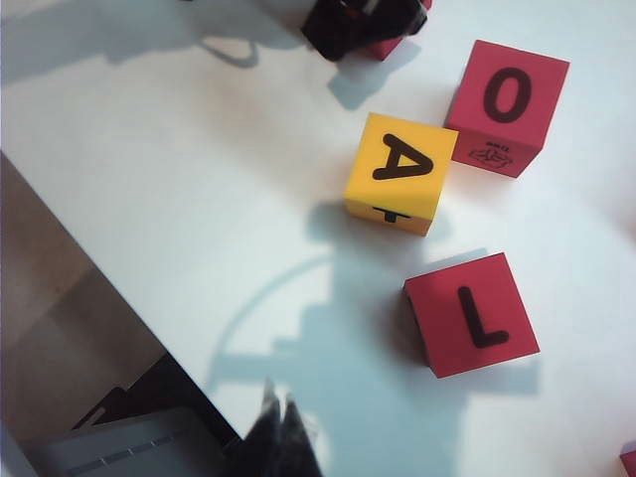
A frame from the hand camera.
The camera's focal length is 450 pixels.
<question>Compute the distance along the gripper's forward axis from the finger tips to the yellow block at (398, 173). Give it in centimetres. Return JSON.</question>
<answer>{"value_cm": 16.2}</answer>
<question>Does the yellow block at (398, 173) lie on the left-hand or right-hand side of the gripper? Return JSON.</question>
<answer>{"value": "right"}</answer>
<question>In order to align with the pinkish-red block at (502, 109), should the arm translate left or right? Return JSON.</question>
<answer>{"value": "right"}</answer>
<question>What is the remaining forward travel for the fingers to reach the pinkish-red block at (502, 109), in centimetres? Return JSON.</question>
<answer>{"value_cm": 17.8}</answer>
